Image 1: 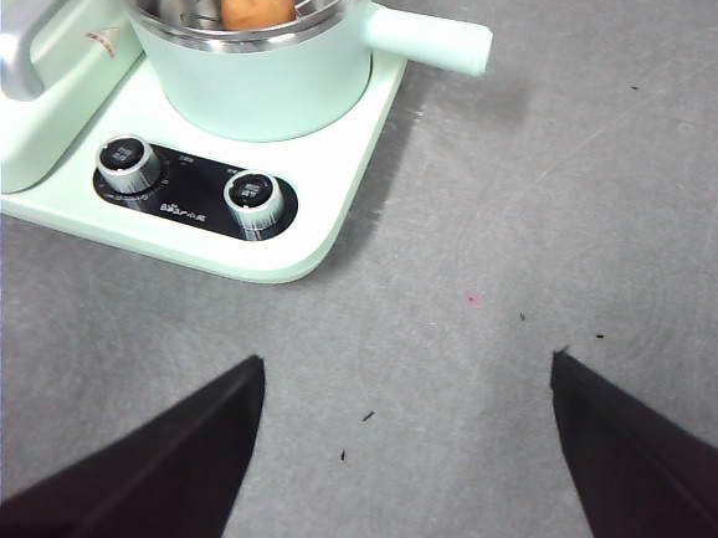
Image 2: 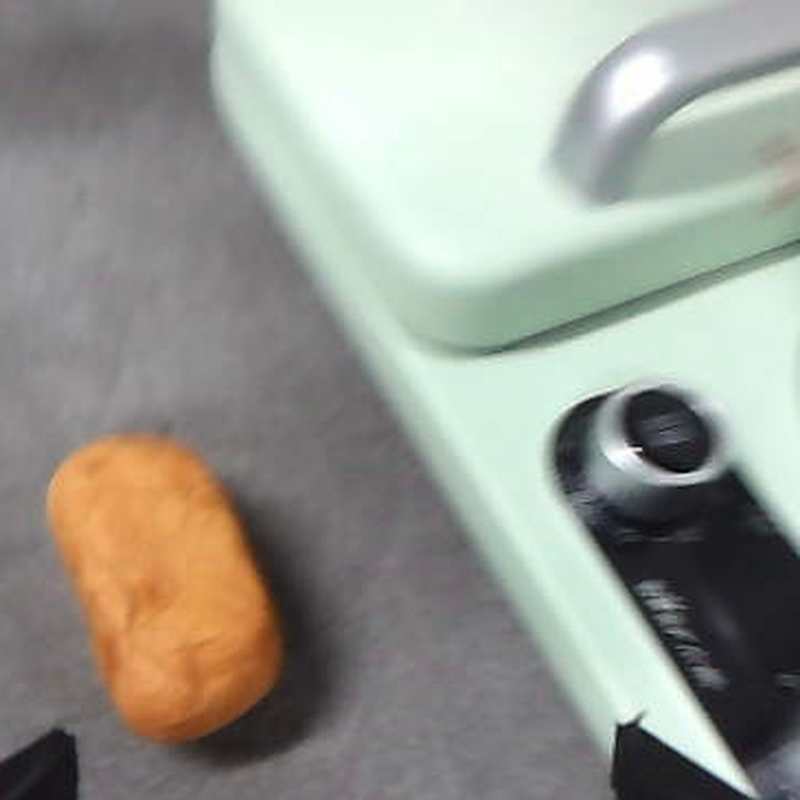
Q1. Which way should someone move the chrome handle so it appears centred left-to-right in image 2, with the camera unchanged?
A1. Left

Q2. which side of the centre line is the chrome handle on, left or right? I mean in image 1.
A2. Left

